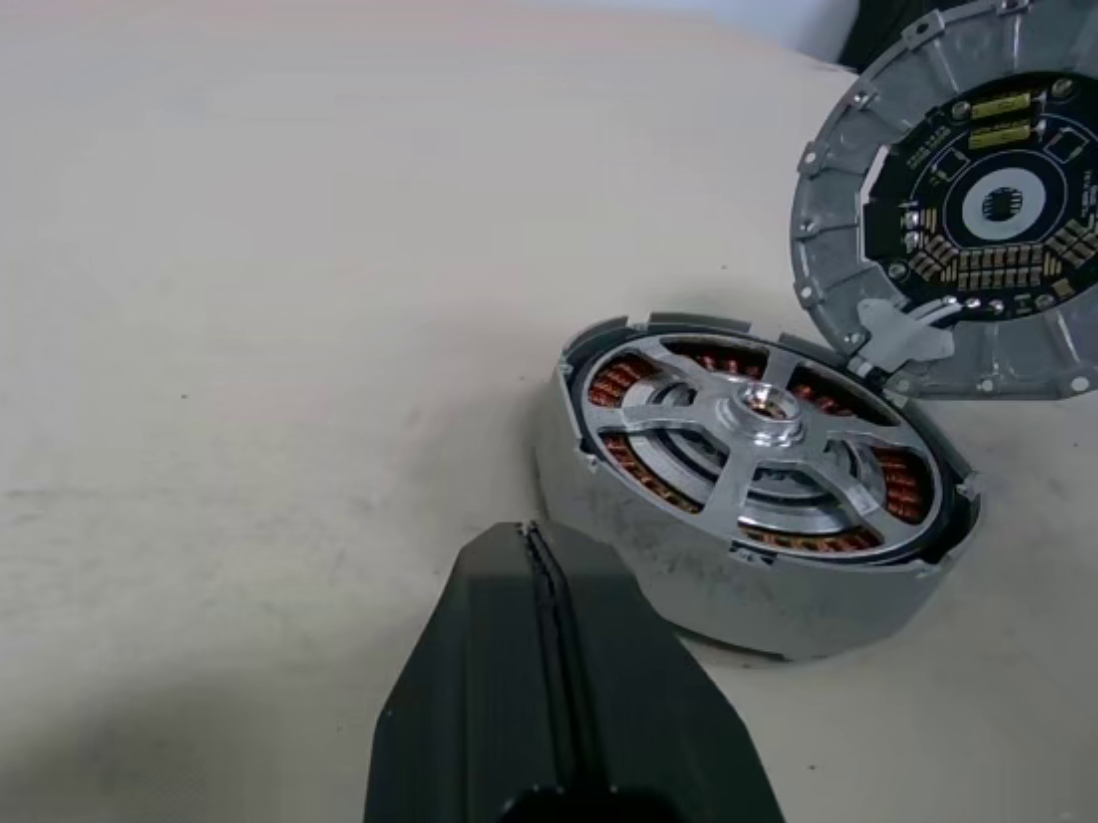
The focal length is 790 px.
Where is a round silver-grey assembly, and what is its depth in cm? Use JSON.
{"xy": [786, 513], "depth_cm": 15.6}
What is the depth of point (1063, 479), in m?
0.230
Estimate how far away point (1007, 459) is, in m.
0.235
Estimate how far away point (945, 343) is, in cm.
17.5
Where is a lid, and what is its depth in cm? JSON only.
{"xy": [945, 210], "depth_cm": 17.0}
